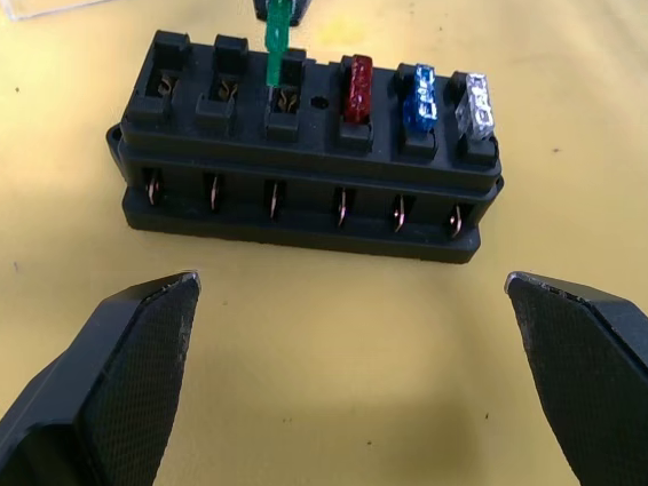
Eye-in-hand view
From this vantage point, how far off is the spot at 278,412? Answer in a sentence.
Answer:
The spot at 278,412 is at a depth of 10.2 cm.
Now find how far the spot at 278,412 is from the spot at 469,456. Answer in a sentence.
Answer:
Measured point to point, the spot at 469,456 and the spot at 278,412 are 4.4 cm apart.
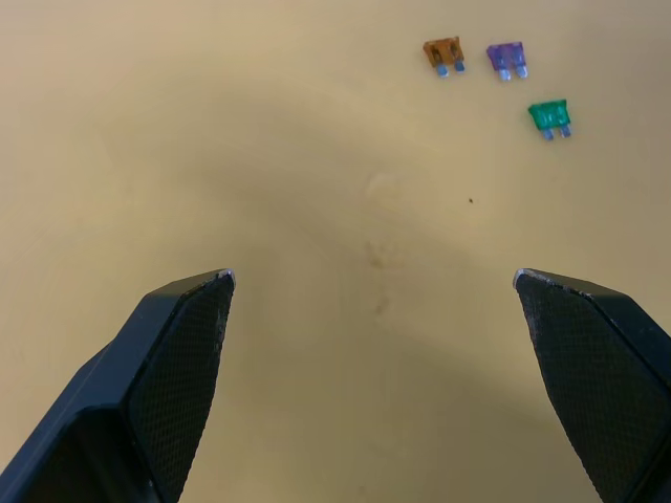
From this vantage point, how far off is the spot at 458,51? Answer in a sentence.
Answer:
The spot at 458,51 is at a depth of 19.9 cm.
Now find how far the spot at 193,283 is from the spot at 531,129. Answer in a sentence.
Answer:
Measured point to point, the spot at 531,129 and the spot at 193,283 are 17.6 cm apart.
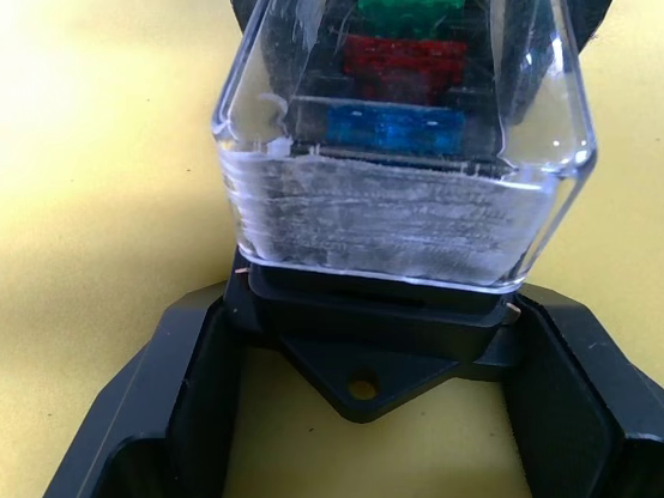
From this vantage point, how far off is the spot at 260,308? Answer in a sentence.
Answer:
The spot at 260,308 is at a depth of 7.1 cm.
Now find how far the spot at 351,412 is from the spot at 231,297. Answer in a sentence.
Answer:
Measured point to point, the spot at 231,297 and the spot at 351,412 are 2.7 cm apart.
